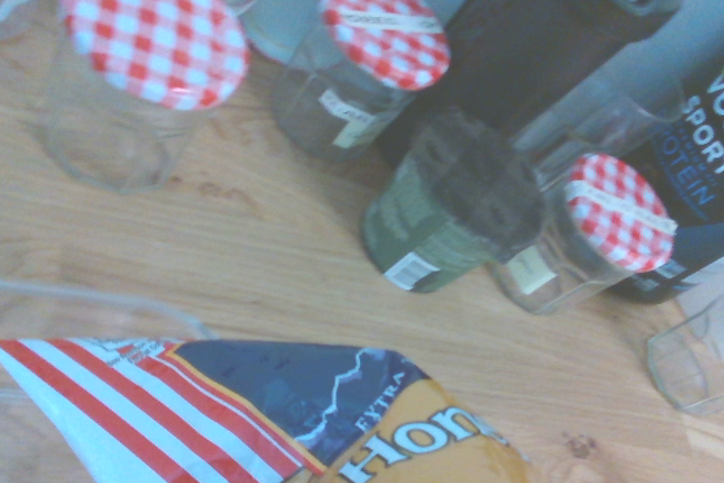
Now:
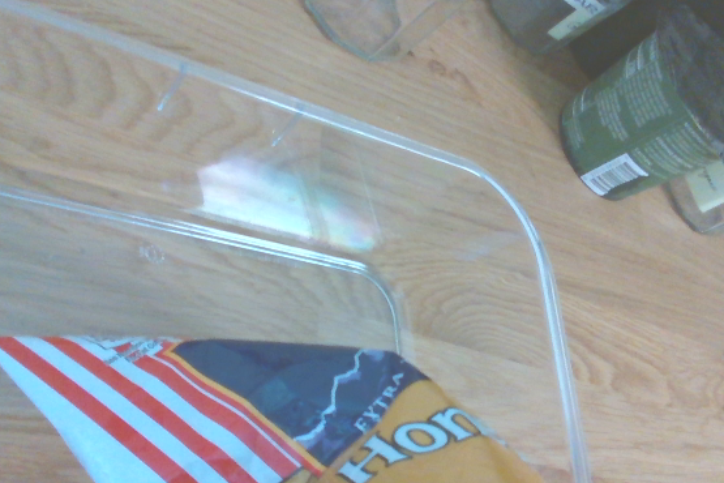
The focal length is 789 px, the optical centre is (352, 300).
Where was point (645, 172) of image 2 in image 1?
[435, 268]
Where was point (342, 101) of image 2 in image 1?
[88, 236]
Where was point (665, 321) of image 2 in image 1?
[485, 409]
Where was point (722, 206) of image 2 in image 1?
[543, 288]
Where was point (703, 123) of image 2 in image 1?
[464, 218]
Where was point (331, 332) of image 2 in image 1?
[48, 469]
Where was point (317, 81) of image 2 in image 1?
[58, 221]
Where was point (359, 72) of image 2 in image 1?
[112, 205]
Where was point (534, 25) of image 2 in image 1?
[320, 137]
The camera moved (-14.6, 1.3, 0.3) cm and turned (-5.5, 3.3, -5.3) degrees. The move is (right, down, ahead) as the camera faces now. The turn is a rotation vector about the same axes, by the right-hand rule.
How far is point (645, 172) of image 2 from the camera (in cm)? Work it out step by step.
Match in image 1: (435, 268)
Lens distortion: small
Without the rotation = (435, 268) rotated by (5.5, -3.3, 5.3) degrees = (396, 198)
Parallax in x = 396 − 645 = -249 px
Pixels from centre = 396 − 352 = 44 px
Depth = (focal length × move right − pixels from centre × move ahead) / parallax = (789 × (-14.6) − 44 × 0.3) / (-249) = (-11519.4 − 13.2) / (-249) = -11532.6 / (-249) = 46.3 cm
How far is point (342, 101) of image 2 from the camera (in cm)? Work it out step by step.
Match in image 1: (88, 236)
Lens distortion: small
Without the rotation = (88, 236) rotated by (5.5, -3.3, 5.3) degrees = (43, 130)
Parallax in x = 43 − 342 = -299 px
Pixels from centre = 43 − 352 = -309 px
Depth = (focal length × move right − pixels from centre × move ahead) / parallax = (789 × (-14.6) − (-309) × 0.3) / (-299) = (-11519.4 − (-92.7)) / (-299) = -11426.7 / (-299) = 38.2 cm
